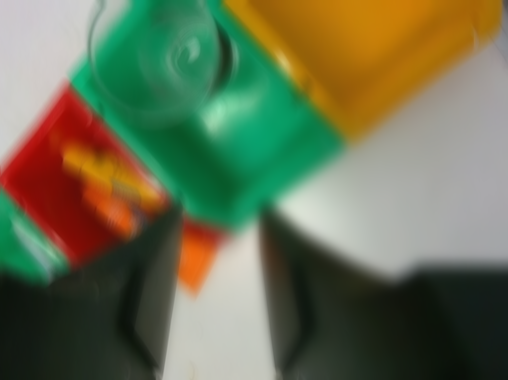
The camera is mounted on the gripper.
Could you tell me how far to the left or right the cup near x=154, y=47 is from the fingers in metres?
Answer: It's 0.052 metres to the left.
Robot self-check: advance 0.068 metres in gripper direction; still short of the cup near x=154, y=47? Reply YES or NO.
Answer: YES
